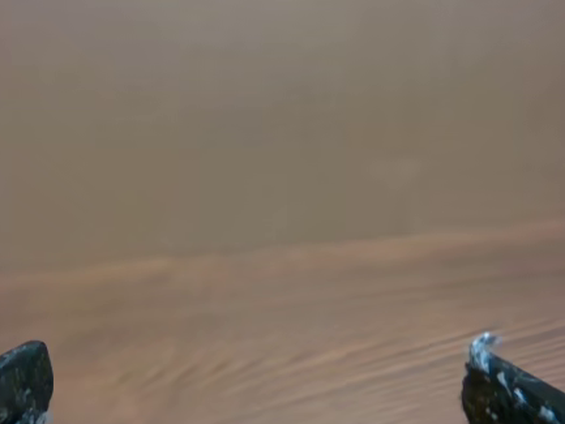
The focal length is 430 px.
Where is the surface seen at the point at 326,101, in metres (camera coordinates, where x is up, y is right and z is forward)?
(0.154, 0.061, 0.596)

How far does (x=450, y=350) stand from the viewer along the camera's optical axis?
41.1 cm

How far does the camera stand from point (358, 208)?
65.6cm

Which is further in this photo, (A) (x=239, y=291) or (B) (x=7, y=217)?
(B) (x=7, y=217)

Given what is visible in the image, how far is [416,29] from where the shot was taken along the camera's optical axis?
58.7cm

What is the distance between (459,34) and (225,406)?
1.846 ft

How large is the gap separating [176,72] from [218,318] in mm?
318

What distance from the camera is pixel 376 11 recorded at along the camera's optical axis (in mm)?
570

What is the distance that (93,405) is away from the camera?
0.353m

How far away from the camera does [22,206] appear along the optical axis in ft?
1.855

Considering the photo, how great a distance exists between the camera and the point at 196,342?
43.1cm

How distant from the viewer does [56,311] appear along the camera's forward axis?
49.0 centimetres

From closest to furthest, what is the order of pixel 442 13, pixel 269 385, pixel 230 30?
pixel 269 385 → pixel 230 30 → pixel 442 13

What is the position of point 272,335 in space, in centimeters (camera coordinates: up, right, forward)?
(-12.8, -1.1, 43.7)

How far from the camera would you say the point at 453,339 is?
16.76 inches

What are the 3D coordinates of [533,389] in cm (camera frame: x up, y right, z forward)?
(-3.1, 4.4, 7.5)

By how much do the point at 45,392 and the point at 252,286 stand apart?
446 mm

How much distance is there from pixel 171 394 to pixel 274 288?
0.194m

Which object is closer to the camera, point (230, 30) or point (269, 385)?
point (269, 385)

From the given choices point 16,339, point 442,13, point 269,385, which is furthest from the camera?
point 442,13

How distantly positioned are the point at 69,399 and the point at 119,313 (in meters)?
0.133

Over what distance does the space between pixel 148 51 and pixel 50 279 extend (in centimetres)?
33.2
